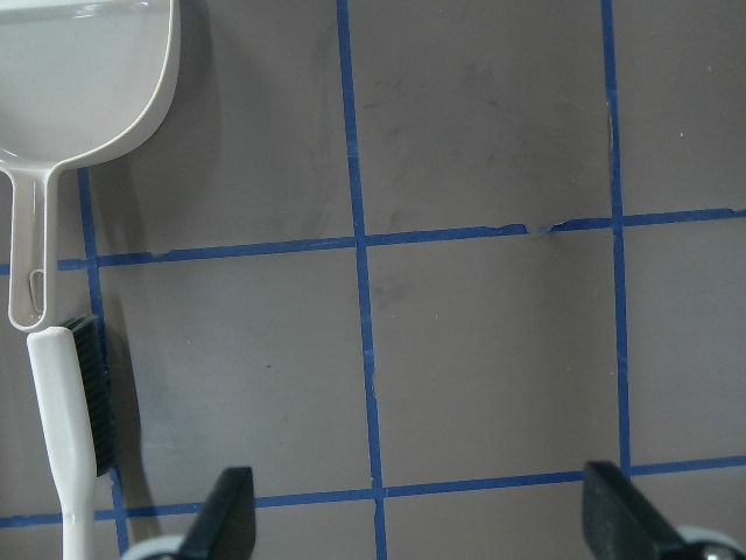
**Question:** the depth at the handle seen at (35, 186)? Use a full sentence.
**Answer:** The handle seen at (35, 186) is at a depth of 43.4 cm.

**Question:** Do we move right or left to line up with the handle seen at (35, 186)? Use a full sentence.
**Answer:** In this image, the handle seen at (35, 186) sits on the gripper's left.

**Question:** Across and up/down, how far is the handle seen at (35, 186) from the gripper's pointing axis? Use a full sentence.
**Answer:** Aligning the claw with the handle seen at (35, 186) in the gripper's own frame takes 28.8 cm left and 10.8 cm up.

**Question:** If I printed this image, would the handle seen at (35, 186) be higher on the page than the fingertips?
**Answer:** Yes.

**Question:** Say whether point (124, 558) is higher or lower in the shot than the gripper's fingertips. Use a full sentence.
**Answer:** In the shot, point (124, 558) appears lower than the gripper's fingertips.

